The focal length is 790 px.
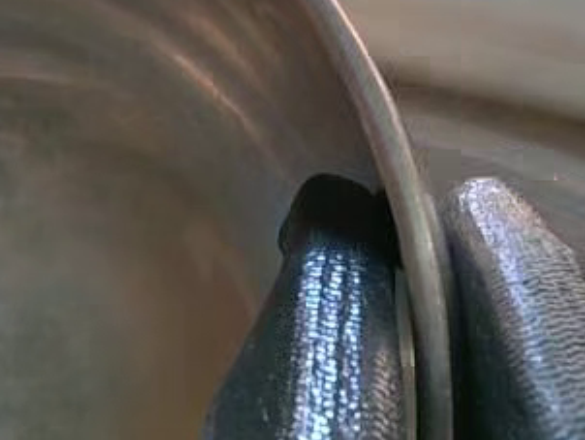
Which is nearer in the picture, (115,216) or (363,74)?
(363,74)

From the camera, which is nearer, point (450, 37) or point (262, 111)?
point (262, 111)

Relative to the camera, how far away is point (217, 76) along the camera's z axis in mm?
119

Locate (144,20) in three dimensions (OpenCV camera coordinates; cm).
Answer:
(-2.3, -3.1, 12.3)

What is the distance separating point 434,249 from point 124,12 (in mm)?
71

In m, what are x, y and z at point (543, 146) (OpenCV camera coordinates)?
(0.117, -0.034, 0.358)

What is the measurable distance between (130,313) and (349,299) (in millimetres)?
67

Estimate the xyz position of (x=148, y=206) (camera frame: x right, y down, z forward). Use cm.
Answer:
(-2.3, -0.2, 13.2)

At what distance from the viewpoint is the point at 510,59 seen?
0.382 meters

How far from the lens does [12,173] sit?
0.141m

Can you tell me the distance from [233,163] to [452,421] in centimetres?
6.0

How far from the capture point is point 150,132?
0.131 m

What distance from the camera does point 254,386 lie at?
66 millimetres

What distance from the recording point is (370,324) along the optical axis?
70mm

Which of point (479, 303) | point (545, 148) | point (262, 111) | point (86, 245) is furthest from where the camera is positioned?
point (545, 148)

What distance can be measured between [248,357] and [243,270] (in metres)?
0.052

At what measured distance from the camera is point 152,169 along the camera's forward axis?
0.131 m

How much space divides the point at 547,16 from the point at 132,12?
0.291 m

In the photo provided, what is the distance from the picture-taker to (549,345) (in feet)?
0.214

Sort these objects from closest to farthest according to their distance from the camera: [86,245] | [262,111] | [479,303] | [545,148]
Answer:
[479,303] < [262,111] < [86,245] < [545,148]

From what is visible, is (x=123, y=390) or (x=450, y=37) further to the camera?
(x=450, y=37)

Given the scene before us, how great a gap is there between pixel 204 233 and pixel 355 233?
5.0 centimetres

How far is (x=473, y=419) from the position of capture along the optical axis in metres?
0.074
